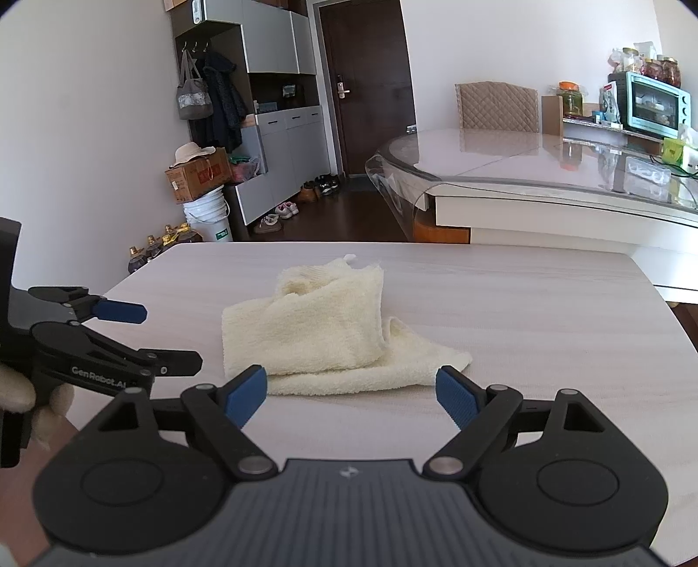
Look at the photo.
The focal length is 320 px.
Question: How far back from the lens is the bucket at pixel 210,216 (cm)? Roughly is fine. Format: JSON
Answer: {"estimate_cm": 197}

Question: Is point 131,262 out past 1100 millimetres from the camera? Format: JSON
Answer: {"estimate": true}

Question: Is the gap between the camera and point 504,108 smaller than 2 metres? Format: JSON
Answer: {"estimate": true}

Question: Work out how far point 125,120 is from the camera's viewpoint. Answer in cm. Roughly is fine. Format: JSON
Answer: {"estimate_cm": 143}

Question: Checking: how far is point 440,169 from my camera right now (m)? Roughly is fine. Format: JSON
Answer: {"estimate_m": 0.39}

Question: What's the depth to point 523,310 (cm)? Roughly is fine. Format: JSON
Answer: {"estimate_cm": 28}

